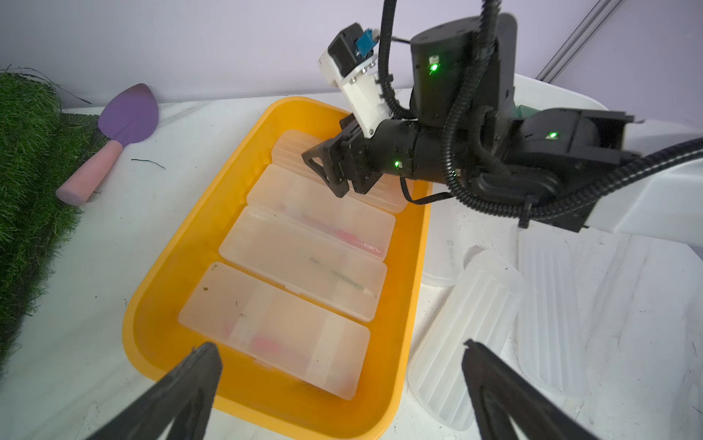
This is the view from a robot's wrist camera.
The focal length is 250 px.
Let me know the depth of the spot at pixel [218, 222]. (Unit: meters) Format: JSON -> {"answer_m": 0.293}
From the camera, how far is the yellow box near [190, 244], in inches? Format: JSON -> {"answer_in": 10.2}
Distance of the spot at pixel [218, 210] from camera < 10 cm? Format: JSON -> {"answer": false}
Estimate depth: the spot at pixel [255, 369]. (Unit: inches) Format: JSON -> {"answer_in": 9.6}
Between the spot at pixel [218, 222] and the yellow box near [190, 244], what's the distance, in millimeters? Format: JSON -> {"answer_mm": 41}
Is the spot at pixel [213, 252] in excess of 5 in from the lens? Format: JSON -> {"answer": true}
